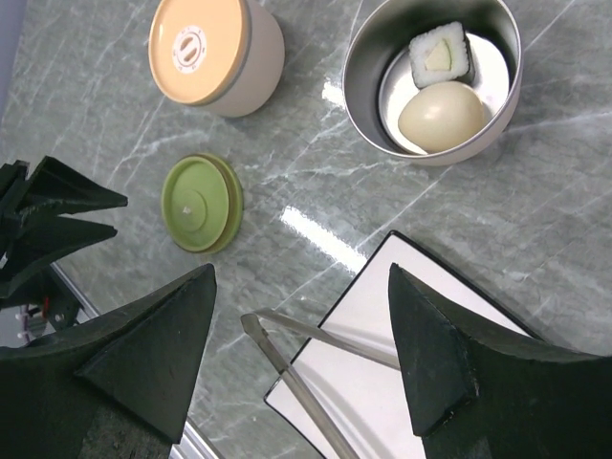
Measured from the camera, the white egg @ <443, 117> is 25.9 centimetres away.
Measured from the camera, the green lid @ <203, 191> is 41.7 centimetres away.
To bring the tool in line with the white egg @ <443, 117>, nudge it right.
Measured left/right from the fingertips, the green lid @ <203, 191> sits 11.8 centimetres left.
